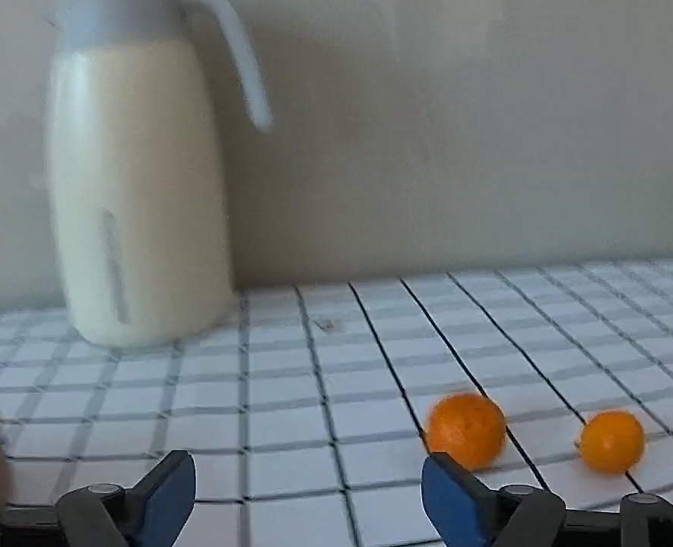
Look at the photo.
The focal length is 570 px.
<question>how far away is the spot at <619, 393> from the camera in this shot
In cm, please.</question>
<answer>32.4cm</answer>
<question>Report the depth value at the spot at <625, 79>. In cm, please.</question>
<answer>51.4cm</answer>
<question>i need the depth for the spot at <459, 252>
In cm, please.</question>
<answer>54.6cm</answer>
